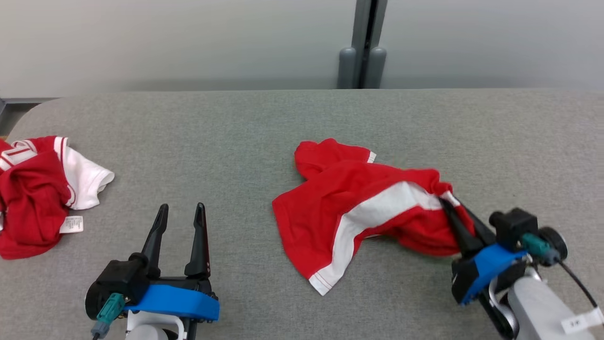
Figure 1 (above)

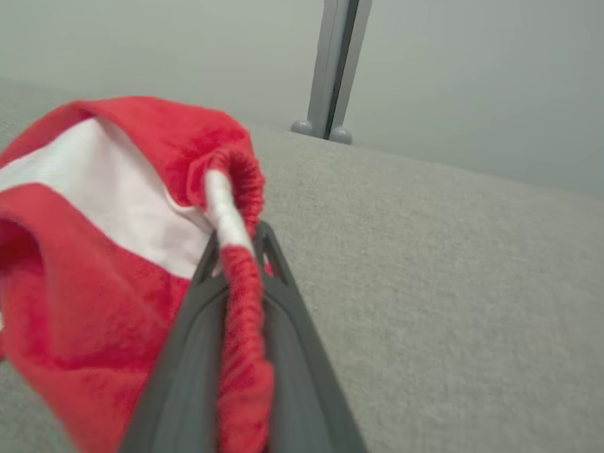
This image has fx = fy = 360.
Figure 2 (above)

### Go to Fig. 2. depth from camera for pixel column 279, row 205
The depth is 24.4 cm.

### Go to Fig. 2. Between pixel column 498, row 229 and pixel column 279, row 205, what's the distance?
Roughly 15.2 cm in a straight line.

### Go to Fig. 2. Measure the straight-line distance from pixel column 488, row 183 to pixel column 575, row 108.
About 30.5 cm apart.

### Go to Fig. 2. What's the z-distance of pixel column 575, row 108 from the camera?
I'd estimate 50.8 cm.

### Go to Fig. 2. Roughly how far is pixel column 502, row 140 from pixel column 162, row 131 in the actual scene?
Looks like 57.8 cm.

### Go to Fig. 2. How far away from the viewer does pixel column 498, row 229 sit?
Roughly 26.4 cm.

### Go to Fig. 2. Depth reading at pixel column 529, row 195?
Looks like 31.2 cm.

